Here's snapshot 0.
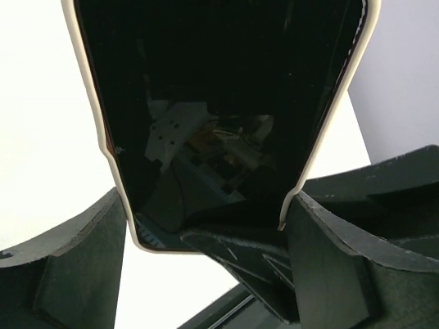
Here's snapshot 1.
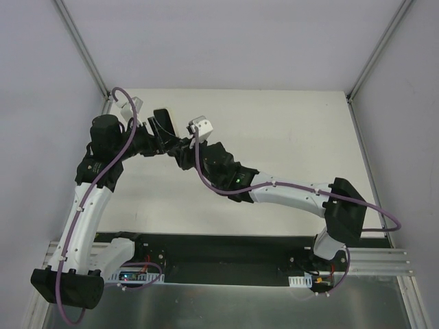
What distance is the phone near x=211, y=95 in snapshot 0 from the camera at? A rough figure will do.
0.09 metres
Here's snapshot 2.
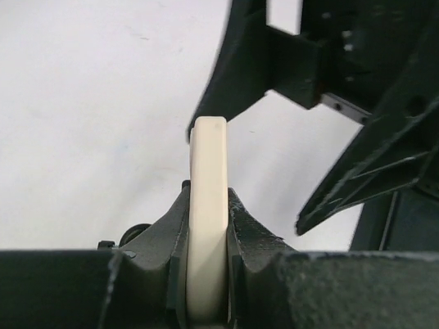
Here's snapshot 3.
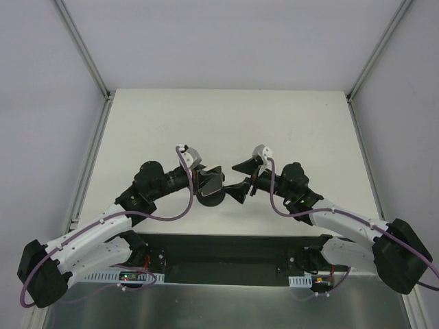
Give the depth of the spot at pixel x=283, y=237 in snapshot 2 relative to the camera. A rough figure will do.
0.37 metres
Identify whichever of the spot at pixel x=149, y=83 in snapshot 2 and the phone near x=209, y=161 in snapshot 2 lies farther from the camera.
the spot at pixel x=149, y=83 in snapshot 2
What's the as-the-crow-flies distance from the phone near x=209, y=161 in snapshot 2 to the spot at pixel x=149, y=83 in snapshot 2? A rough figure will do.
0.40 metres
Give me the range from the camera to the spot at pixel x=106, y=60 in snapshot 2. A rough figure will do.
0.50 metres
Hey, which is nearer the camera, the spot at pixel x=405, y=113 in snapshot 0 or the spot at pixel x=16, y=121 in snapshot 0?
the spot at pixel x=16, y=121 in snapshot 0
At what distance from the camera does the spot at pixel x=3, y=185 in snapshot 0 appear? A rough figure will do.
0.34 metres
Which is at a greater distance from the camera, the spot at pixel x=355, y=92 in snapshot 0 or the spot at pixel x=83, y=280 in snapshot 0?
the spot at pixel x=355, y=92 in snapshot 0
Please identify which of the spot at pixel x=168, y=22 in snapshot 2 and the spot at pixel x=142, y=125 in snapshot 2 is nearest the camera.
the spot at pixel x=142, y=125 in snapshot 2
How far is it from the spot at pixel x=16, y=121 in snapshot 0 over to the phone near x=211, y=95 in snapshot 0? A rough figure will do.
0.35 metres
